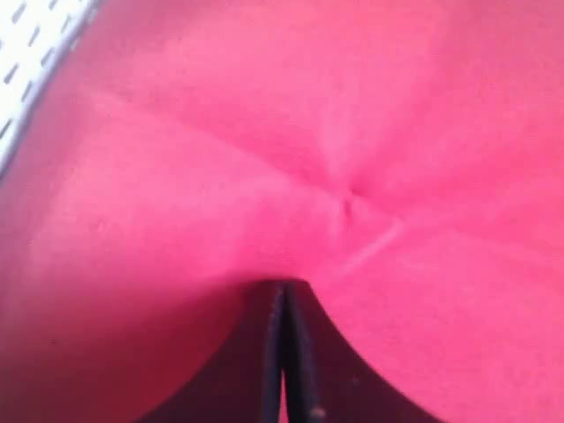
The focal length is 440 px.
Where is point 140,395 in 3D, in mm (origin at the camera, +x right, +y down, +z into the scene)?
(-34, 45, 110)

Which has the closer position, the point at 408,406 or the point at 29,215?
the point at 408,406

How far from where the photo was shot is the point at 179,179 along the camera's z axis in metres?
0.112

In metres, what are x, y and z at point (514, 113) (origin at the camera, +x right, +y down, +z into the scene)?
(0.064, -0.027, 0.121)

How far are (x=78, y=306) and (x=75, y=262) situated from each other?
1.1 cm

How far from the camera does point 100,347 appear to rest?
10.8cm

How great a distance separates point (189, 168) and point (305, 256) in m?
0.038

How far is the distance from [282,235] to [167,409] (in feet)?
0.193

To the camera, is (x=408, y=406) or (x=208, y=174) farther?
(x=208, y=174)

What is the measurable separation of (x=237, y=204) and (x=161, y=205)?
0.063 ft

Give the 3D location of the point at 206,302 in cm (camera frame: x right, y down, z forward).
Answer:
(-1.9, 2.3, 11.4)

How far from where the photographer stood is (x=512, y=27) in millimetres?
120

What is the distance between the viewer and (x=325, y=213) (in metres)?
0.117

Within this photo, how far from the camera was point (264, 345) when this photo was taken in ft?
0.279

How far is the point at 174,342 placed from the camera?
112mm

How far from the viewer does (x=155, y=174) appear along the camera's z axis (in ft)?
0.363

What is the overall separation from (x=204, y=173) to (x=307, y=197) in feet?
0.091

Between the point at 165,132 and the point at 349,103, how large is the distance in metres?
0.050

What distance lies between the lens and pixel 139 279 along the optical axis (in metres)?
0.110

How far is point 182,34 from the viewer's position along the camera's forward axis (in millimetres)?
111

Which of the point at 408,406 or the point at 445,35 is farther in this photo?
the point at 445,35
